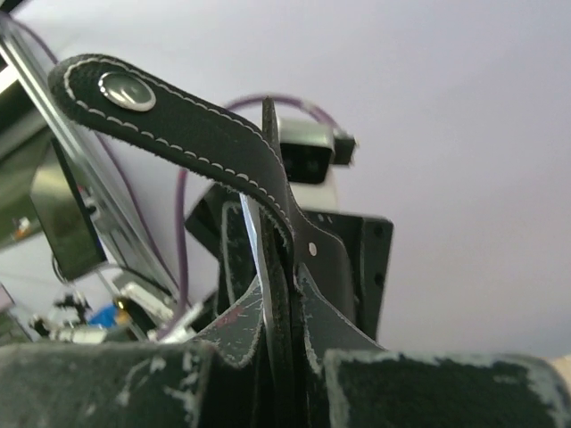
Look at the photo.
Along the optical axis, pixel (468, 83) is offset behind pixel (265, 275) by 45.5 cm.
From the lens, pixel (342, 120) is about 61.4 cm away.
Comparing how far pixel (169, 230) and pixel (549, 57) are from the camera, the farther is pixel (169, 230).
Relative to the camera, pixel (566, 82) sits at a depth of 53.2 cm.
